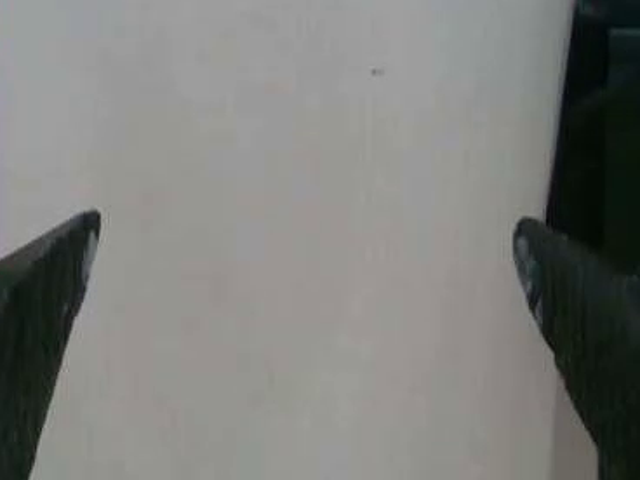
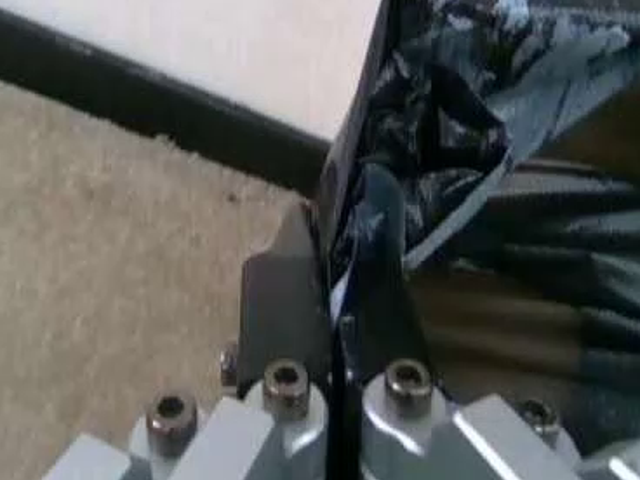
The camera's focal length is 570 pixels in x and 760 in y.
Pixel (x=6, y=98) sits 459 millimeters from the camera.
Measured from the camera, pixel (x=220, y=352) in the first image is 402 millimeters away.
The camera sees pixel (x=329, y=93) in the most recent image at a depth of 469 millimeters.
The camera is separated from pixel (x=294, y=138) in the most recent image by 490 millimeters.
